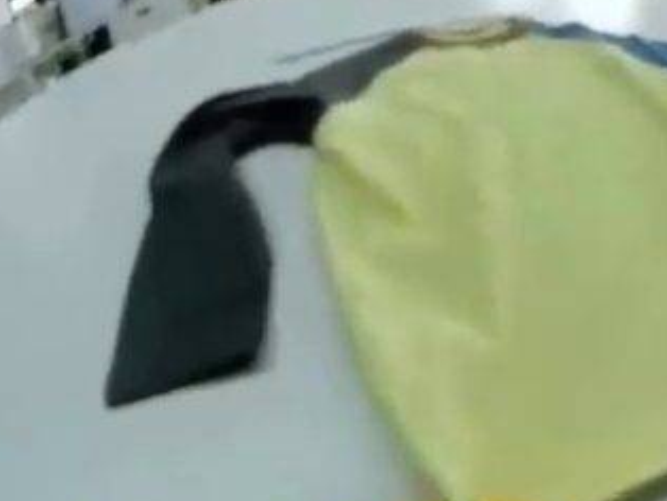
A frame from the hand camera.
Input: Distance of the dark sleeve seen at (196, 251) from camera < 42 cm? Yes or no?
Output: yes
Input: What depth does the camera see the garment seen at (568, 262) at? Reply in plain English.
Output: About 17.5 cm from the camera.
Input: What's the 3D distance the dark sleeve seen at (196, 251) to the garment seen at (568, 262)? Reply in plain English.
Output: I'd say 18.5 cm.
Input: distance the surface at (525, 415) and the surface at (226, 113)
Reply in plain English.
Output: That's roughly 28.5 cm.
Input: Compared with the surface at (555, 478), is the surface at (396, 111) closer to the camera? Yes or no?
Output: no
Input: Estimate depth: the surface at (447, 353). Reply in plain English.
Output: It's roughly 15.8 cm from the lens.
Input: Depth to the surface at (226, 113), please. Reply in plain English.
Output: I'd say 32.1 cm.
